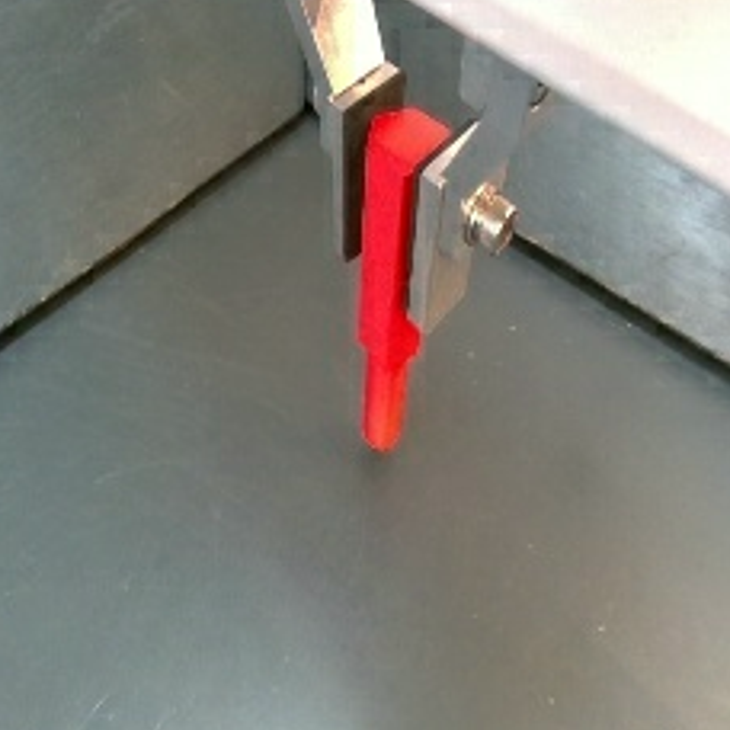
Pixel column 75, row 132 and pixel column 251, row 120: distance in inches? Just the number. Answer: 3.9
Estimate the distance from the camera to pixel column 673, row 251. (Unit: inches) Just the number. Answer: 9.2
Camera distance of pixel column 337, row 645 in inches? Just the number. Answer: 6.7
